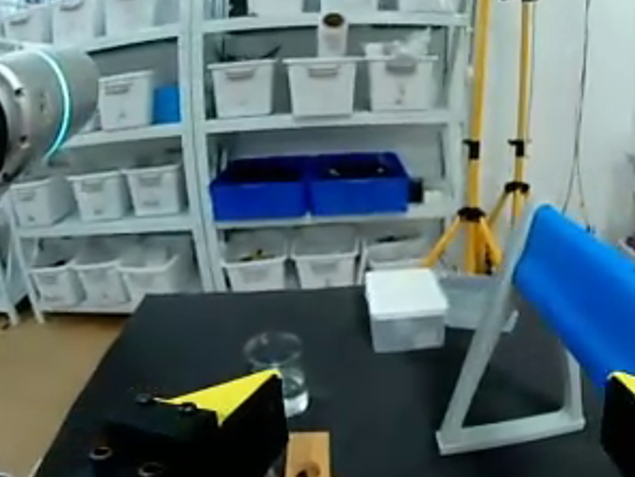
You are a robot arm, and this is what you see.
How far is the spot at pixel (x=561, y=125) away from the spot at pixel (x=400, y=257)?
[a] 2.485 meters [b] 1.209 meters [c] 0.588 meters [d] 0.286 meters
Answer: b
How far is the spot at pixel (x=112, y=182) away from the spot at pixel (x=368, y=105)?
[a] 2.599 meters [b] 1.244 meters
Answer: b
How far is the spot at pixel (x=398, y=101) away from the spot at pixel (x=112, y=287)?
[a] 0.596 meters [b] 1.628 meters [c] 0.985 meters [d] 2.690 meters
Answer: b
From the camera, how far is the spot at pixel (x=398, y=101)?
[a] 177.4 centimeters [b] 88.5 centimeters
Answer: a
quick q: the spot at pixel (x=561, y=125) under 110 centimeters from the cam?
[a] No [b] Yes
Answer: a
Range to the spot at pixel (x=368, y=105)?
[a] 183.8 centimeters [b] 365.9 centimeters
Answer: a
